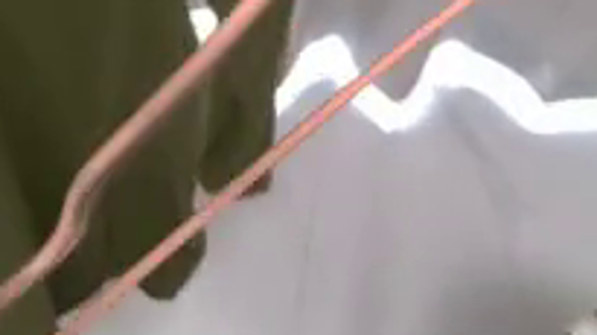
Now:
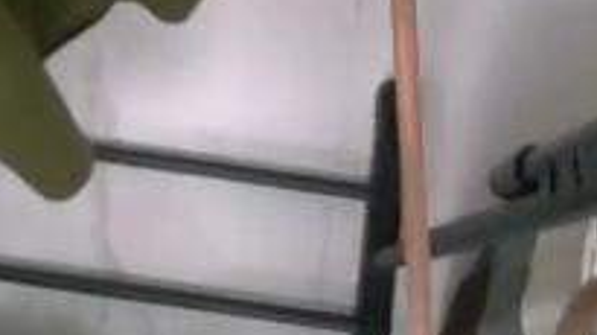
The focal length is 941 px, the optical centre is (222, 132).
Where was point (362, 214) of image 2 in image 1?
out of view
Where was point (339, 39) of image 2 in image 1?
[283, 326]
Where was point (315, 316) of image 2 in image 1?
out of view
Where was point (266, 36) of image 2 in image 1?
[216, 321]
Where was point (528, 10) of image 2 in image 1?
[455, 302]
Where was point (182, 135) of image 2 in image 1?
out of view
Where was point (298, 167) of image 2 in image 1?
out of view
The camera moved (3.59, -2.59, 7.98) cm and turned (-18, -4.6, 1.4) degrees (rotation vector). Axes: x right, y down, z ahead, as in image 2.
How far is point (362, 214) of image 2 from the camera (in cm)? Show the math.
Same point in image 1: out of view, so can't triangulate
Estimated depth: about 106.2 cm
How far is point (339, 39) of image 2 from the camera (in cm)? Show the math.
Same point in image 1: (283, 326)
Lens distortion: small
Without the rotation = (283, 326) rotated by (18, 4.6, -1.4) degrees = (360, 25)
Shift in x = 360 - 339 = 21 px
Pixels from centre = 360 - 222 = 138 px
Depth = (focal length * move right - pixels from centre * move ahead) / shift = (941 * 3.59 - 138 * 7.98) / 21 = (3378.19 - 1101.24) / 21 = 2276.95 / 21 = 108.4 cm
